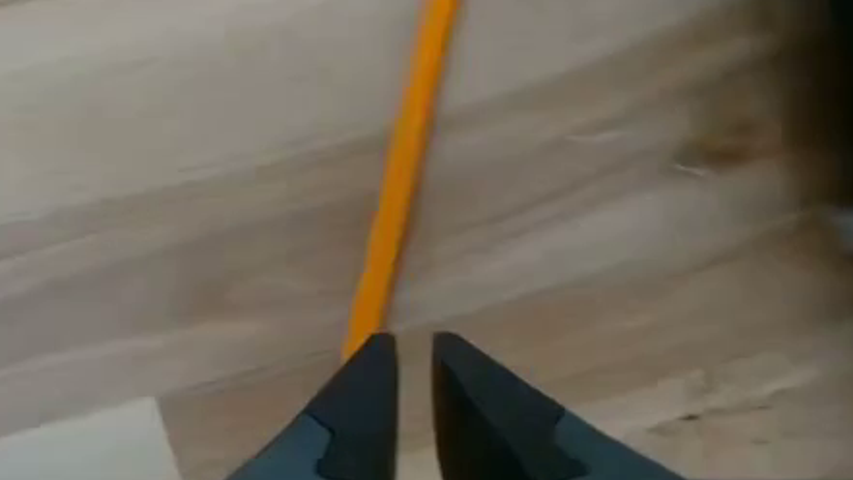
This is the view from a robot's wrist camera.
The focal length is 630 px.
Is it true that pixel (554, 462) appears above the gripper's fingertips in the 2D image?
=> no
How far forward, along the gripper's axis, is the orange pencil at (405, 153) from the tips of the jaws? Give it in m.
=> 0.061
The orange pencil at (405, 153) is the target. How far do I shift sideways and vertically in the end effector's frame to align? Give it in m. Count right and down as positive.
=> 0.001, -0.023
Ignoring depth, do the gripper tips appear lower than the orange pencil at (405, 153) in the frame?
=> yes
